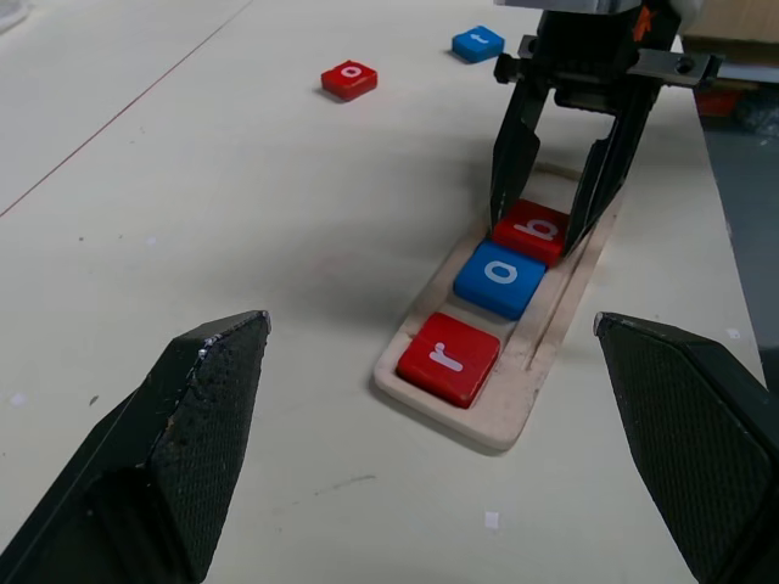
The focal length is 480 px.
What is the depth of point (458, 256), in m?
0.24
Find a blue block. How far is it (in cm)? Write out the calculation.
Position in the image: (499, 279)
Opposite edges: (465, 265), (532, 294)
Size in the image = √((532 - 465)² + (294 - 265)²) = 73 px
Actual size ≈ 3.3 cm
Depth = focal length · actual size / size in the image = 480 · 3.3 / 73 = 21.7 cm
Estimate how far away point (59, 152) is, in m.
0.32
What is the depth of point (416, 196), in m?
0.28
